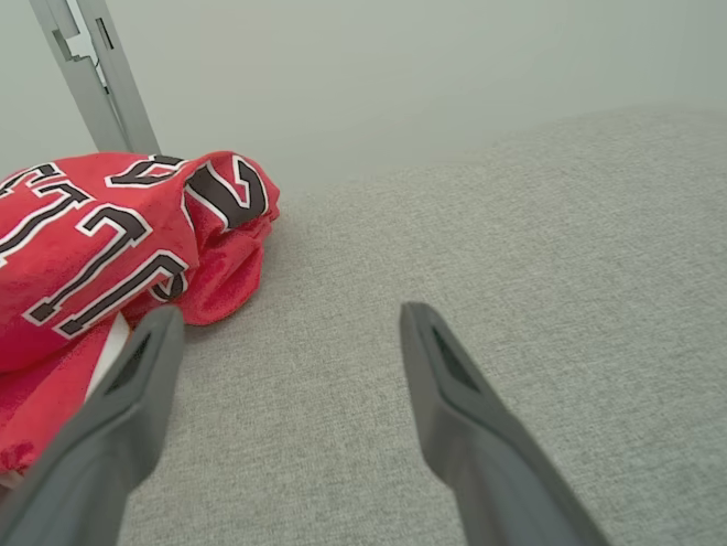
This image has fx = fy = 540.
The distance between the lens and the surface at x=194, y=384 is 9.9 in.
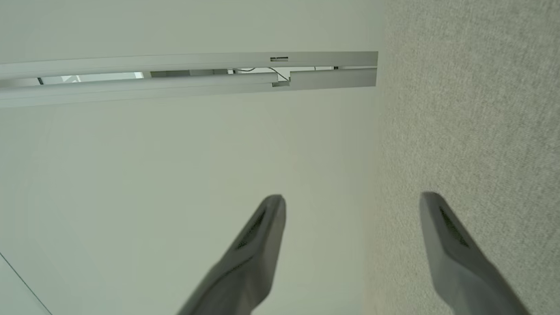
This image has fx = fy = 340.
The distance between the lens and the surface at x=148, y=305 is 43.8 in.
